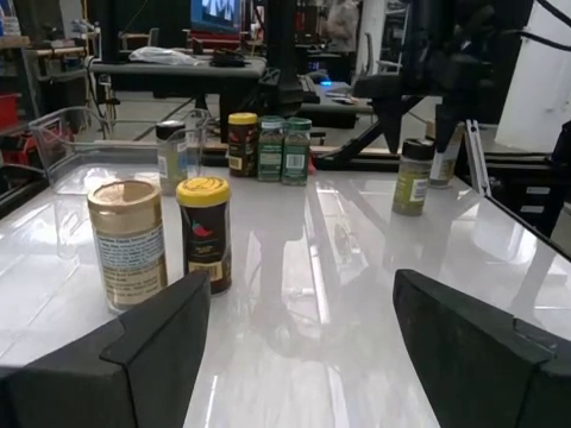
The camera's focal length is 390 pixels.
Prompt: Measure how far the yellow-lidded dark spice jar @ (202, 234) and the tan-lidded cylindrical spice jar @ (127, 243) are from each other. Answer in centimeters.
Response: 6.6 centimeters or so.

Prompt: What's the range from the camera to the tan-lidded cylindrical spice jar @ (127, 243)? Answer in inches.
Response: It's 12.1 inches away.

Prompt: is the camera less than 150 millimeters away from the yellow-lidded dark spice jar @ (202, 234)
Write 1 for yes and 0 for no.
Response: 0

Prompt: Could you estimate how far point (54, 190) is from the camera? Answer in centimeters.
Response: Somewhere near 59.6 centimeters.

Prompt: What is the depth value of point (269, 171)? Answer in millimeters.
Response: 668 millimeters or so.

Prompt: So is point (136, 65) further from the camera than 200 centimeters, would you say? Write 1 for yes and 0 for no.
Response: 0

